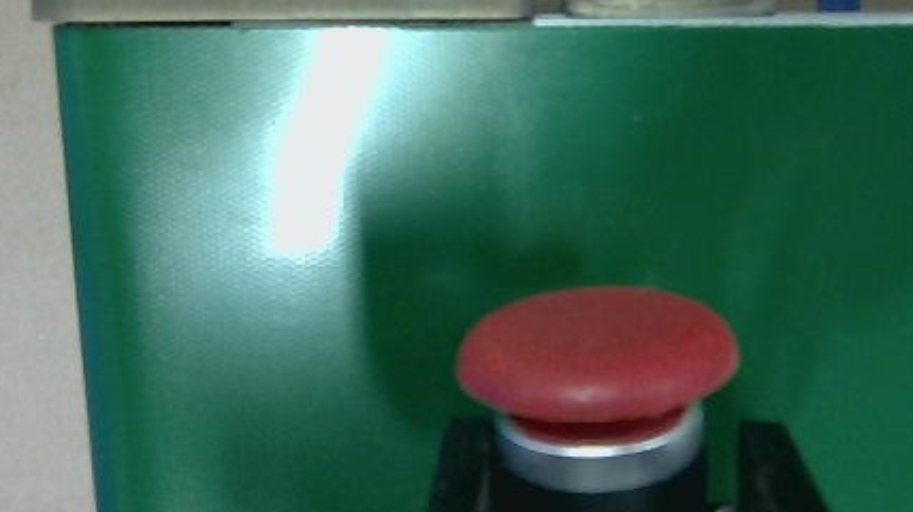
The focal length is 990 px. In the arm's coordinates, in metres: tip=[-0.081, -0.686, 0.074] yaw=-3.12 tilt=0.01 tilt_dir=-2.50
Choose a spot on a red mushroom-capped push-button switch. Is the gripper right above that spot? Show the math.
Red mushroom-capped push-button switch: at (600, 348)
Going straight down, the gripper lands at: (630, 476)
Offset right in the picture ≈ -0.004 m
Offset up in the picture ≈ 0.028 m
Picture right, in the arm's axes = (cos(yaw), sin(yaw)) = (cos(-3.12), sin(-3.12)) = (-1.000, -0.022)
Picture up, in the arm's axes = (-sin(yaw), cos(yaw)) = (0.022, -1.000)
Move = offset right × picture right + offset up × picture up = -0.004 × (-1.000, -0.022) + 0.028 × (0.022, -1.000) = (0.005, -0.028) m
Target = tip + move = (-0.081, -0.686) + (0.005, -0.028) = (-0.076, -0.714) m
Length of the move = √(0.005² + (-0.028)²) = 0.028 m
Lined up (within 0.02 m)? 0.028 ≥ 0.02, so no
